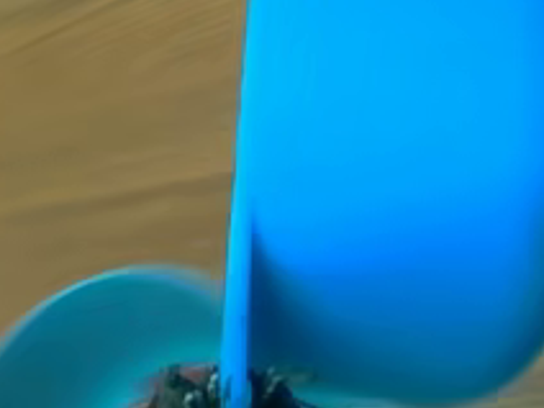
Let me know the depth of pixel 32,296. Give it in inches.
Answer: Roughly 18.5 inches from the viewpoint.
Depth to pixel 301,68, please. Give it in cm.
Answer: That's 9.2 centimeters.
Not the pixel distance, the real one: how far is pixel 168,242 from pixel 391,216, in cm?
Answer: roughly 34.8 centimeters
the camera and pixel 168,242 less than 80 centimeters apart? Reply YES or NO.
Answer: YES.
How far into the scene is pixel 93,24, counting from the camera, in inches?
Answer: Maybe 21.3 inches.
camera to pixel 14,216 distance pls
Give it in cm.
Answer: Around 50.5 centimeters.
